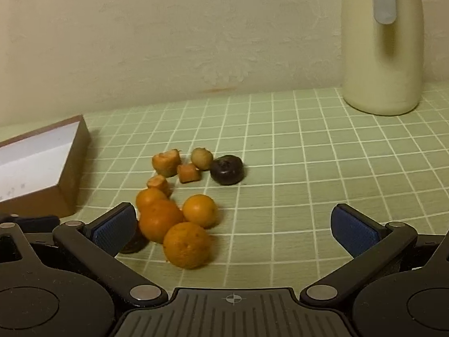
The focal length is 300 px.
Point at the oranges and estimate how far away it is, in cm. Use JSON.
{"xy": [187, 244], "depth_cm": 23.1}
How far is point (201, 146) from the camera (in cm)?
41.8
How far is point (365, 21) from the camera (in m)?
0.359
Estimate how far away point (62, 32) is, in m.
0.533
